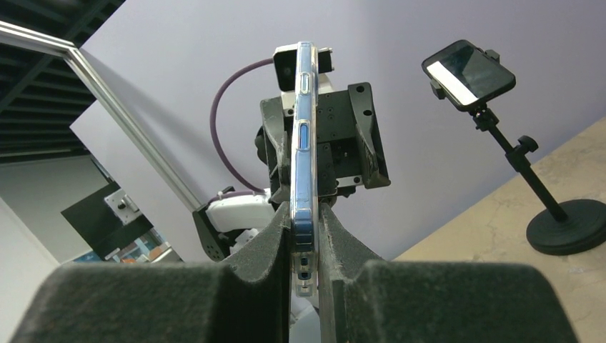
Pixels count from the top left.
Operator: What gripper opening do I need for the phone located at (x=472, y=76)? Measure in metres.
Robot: 0.077 metres
